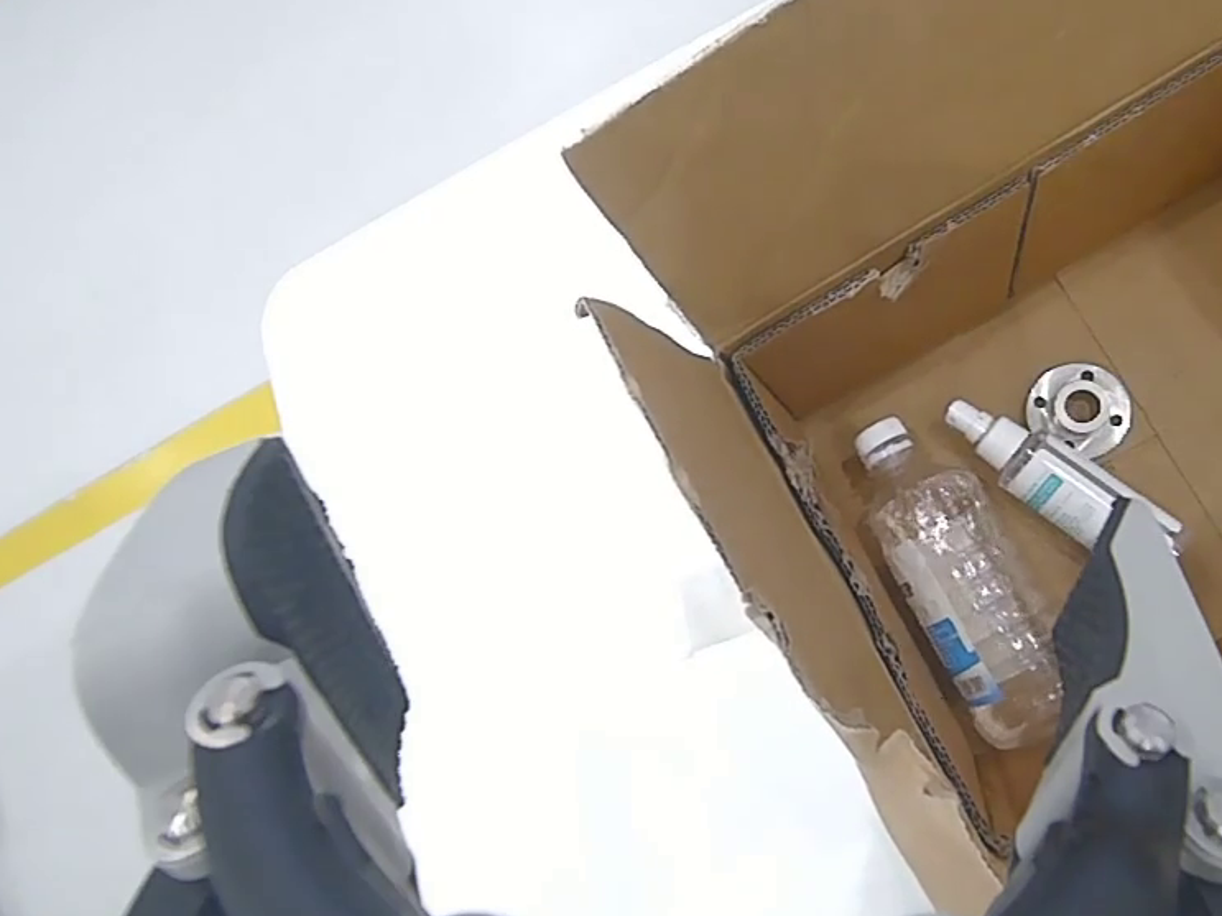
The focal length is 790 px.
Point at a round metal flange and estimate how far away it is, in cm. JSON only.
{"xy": [1076, 403], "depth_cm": 44.8}
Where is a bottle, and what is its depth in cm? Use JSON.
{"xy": [953, 559], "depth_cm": 41.3}
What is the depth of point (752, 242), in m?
0.309
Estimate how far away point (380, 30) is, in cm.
141.9
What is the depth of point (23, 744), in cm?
142.4
